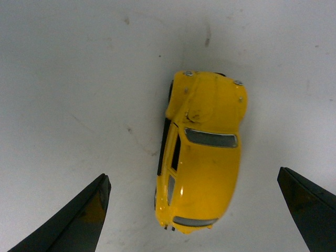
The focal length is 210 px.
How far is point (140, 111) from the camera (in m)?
0.136
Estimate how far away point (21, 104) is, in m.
0.125
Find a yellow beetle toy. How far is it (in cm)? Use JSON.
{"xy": [202, 152], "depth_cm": 10.2}
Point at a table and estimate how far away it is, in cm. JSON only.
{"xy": [79, 79], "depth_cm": 12.9}
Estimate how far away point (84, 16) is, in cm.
12.4
